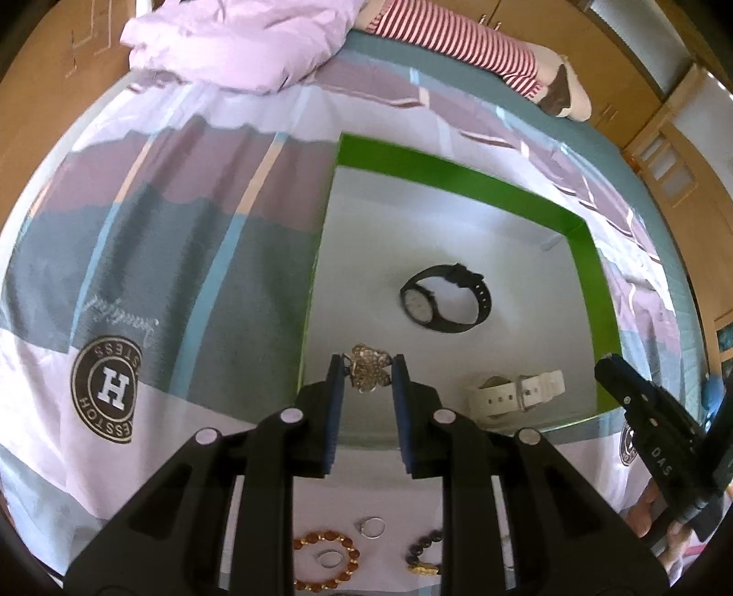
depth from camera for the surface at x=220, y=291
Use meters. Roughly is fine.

Roughly 0.19 meters from the viewpoint.

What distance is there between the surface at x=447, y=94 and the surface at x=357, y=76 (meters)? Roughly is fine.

Close to 0.17 meters.

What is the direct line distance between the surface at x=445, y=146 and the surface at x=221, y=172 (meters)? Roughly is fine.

approx 0.28 meters

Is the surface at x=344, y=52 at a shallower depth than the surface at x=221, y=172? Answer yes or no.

no

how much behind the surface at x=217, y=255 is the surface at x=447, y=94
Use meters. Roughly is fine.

0.21 meters, approximately.

